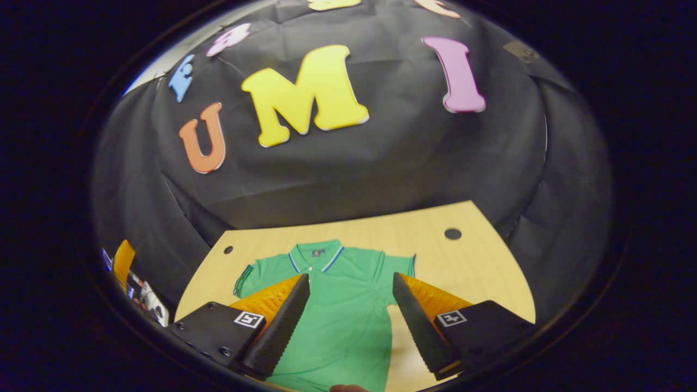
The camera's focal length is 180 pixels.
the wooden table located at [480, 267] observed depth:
31.3 centimetres
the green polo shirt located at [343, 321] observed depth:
28.7 centimetres
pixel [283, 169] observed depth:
52.6 centimetres
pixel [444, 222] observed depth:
49.9 centimetres
